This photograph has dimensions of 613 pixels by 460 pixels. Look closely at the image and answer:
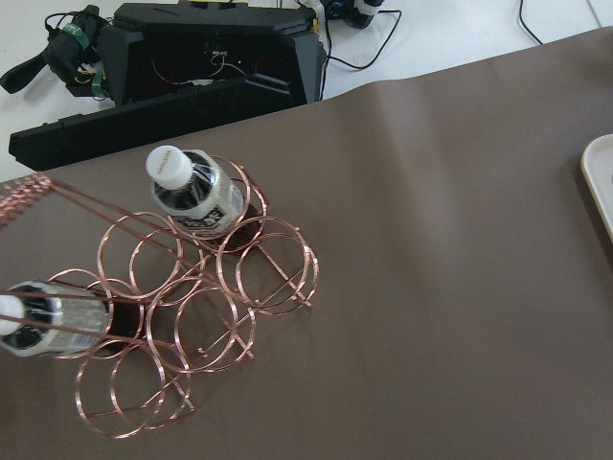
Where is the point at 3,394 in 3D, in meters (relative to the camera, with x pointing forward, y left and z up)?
(0.536, 0.368, -0.196)

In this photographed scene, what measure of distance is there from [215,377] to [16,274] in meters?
0.30

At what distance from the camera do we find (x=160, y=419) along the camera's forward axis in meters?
0.50

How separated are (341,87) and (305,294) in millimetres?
351

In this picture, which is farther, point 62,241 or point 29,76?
point 29,76

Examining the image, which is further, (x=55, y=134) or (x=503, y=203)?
(x=55, y=134)

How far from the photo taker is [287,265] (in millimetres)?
521

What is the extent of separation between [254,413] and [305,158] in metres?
0.30

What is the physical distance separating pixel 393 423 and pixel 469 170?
292 millimetres

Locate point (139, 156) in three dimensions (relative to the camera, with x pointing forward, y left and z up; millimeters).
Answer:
(592, 223, 101)

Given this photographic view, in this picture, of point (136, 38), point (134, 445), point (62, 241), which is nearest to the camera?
point (134, 445)

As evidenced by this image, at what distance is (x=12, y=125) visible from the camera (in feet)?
2.55

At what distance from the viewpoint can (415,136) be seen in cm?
53.6

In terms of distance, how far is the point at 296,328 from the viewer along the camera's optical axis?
0.50m

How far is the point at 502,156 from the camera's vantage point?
513mm

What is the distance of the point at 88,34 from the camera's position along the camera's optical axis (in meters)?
0.69

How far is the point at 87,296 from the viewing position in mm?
404

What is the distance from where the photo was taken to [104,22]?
2.327ft

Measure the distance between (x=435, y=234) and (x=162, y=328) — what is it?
0.34 metres

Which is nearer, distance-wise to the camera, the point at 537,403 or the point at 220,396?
the point at 537,403

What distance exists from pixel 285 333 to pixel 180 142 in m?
0.29

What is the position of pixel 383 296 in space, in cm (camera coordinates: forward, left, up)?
(49.3, -8.5, -7.1)

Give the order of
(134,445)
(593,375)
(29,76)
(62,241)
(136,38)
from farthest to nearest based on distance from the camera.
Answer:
(29,76) → (62,241) → (136,38) → (134,445) → (593,375)
